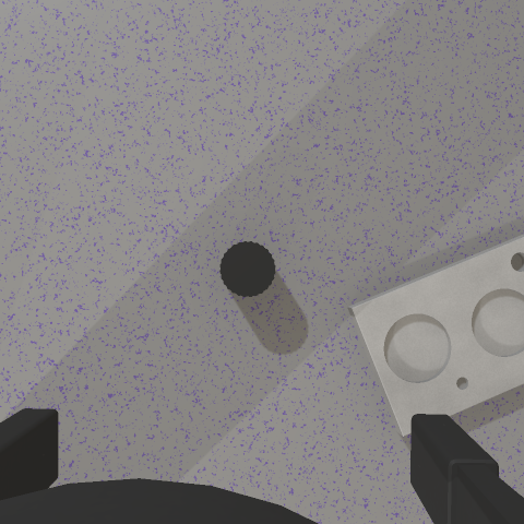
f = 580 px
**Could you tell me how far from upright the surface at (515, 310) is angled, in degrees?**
90

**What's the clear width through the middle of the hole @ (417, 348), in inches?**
1.3

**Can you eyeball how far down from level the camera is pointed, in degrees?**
86

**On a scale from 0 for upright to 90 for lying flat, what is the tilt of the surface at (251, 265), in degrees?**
90

